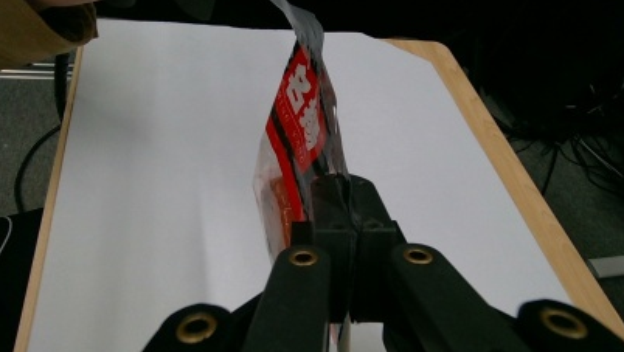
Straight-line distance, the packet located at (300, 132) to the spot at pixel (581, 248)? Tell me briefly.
approx 62.9 inches
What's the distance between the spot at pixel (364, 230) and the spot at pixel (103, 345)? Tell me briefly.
About 10.8 inches apart.
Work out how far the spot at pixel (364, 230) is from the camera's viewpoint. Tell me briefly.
Roughly 3.1 inches from the viewpoint.
